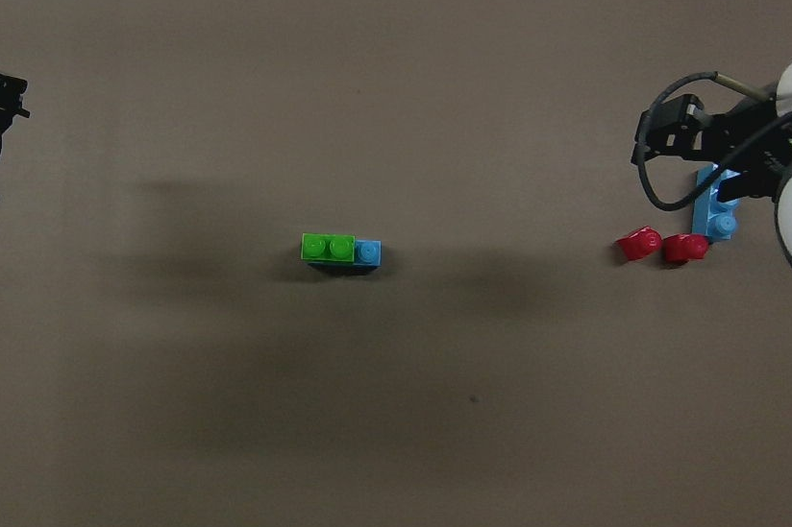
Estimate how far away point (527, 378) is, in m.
0.84
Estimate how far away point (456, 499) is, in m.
0.82
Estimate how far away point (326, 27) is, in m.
0.89
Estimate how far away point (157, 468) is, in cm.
82.2
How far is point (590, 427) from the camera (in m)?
0.83
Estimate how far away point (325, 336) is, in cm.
84.1
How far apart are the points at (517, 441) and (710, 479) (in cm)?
24.1
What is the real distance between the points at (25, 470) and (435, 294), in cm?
55.7
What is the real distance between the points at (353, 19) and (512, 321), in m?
0.45
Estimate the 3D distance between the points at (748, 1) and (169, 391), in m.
0.93
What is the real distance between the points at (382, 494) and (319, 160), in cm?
43.2
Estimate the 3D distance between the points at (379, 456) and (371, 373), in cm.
10.2
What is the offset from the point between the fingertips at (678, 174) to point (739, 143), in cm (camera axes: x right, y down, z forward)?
-1.7, -1.2, -12.7
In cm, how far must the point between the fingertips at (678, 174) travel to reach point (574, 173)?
24.6
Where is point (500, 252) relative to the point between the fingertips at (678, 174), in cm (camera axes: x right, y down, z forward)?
-11.8, 8.2, 22.5
